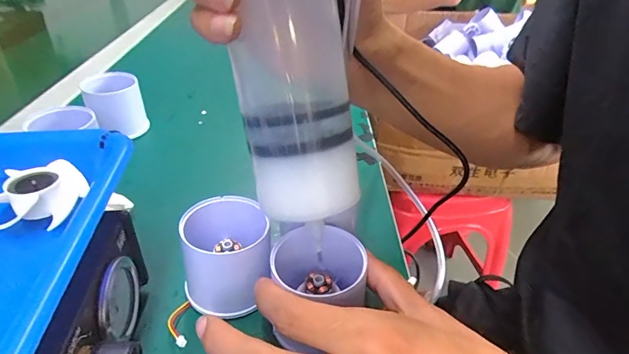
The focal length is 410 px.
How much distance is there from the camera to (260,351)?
0.168 m

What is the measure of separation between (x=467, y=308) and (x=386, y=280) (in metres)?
0.201

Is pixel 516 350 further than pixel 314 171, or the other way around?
pixel 516 350

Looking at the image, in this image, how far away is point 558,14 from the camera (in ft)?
0.918

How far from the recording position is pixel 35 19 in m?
1.048

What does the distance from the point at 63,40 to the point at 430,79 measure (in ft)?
4.259

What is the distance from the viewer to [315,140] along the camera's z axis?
0.601 feet

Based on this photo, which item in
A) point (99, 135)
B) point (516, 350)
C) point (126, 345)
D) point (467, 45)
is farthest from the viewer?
point (467, 45)

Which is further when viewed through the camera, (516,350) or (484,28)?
(484,28)

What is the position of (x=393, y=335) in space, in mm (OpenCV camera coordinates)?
(32, 64, 165)

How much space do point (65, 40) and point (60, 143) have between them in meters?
1.202

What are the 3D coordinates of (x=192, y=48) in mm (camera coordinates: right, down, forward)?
(-255, -270, 854)

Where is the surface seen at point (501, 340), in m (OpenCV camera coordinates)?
(0.150, 0.131, 0.325)

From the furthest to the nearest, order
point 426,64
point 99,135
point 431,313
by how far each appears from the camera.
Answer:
1. point 426,64
2. point 99,135
3. point 431,313

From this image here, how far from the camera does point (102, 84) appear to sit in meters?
0.413

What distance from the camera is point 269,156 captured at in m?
0.189

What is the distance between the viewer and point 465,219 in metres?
0.843

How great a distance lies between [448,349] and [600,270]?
0.451 feet

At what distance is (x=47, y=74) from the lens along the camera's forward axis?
4.356 ft

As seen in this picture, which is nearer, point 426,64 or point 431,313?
point 431,313

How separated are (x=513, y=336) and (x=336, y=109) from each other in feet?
0.826

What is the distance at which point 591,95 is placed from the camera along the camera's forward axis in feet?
0.803

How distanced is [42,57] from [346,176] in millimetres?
1357
